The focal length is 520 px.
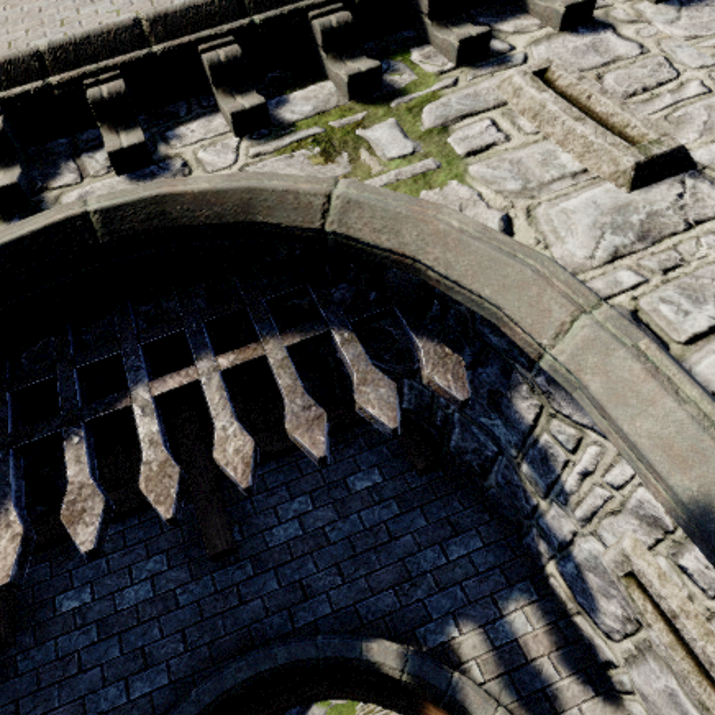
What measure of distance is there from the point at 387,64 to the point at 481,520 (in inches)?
165

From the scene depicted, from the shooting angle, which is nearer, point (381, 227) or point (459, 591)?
point (381, 227)

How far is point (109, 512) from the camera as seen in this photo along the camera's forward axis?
3139 millimetres

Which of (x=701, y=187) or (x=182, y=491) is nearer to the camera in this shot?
(x=182, y=491)

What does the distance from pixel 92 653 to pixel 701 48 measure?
7.19 metres

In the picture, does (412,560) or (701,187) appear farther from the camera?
(412,560)

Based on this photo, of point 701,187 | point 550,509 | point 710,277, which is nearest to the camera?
point 710,277

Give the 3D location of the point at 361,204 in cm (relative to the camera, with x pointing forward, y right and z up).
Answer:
(335, 1, 95)

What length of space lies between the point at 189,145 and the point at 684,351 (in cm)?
376

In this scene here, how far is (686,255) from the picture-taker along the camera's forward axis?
10.7 feet

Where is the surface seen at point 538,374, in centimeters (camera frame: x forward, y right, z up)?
(341, 111, -12)

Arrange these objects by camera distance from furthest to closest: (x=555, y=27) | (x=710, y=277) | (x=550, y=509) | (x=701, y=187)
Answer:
(x=555, y=27) → (x=550, y=509) → (x=701, y=187) → (x=710, y=277)

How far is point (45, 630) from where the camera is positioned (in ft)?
14.4

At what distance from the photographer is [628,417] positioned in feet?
8.32

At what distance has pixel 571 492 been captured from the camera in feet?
12.1

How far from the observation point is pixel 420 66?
4730mm

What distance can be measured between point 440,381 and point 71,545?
3979 millimetres

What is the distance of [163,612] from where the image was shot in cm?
448

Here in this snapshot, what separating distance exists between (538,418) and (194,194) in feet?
9.10

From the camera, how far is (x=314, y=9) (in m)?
4.65

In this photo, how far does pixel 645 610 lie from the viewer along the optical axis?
3.27 metres

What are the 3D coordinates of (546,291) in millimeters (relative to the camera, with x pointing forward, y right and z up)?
(2851, 965, 337)

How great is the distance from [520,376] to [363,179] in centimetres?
177
